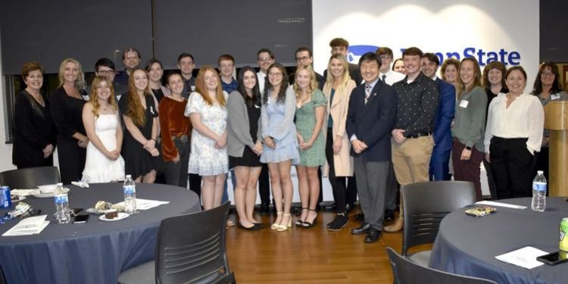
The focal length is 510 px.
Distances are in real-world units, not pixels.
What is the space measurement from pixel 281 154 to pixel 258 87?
69cm

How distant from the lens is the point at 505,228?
2.35 meters

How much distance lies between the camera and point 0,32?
21.1ft

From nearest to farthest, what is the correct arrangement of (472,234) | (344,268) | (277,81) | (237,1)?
(472,234) < (344,268) < (277,81) < (237,1)

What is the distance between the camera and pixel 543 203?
271cm

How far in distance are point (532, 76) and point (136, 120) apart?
509 centimetres

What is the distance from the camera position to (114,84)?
615 cm

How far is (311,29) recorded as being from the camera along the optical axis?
6.51 metres

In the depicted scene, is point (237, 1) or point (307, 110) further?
point (237, 1)

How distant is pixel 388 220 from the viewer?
17.7ft

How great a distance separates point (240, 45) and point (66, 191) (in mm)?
3910

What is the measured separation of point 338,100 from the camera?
505 cm

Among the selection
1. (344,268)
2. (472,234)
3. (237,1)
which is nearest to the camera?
(472,234)

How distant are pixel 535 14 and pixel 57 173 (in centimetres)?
606

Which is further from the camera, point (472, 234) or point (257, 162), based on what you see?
point (257, 162)

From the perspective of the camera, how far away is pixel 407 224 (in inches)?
115

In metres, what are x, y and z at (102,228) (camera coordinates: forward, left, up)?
(2.53, 0.90, -0.43)

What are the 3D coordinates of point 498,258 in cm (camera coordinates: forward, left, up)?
(194, -82, -45)

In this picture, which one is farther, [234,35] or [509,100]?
[234,35]

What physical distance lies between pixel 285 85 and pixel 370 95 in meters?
0.82

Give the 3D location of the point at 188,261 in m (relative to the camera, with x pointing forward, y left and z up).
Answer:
(2.51, 0.47, -0.59)

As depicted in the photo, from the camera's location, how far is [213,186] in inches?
199

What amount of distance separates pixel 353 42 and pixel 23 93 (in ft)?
12.6
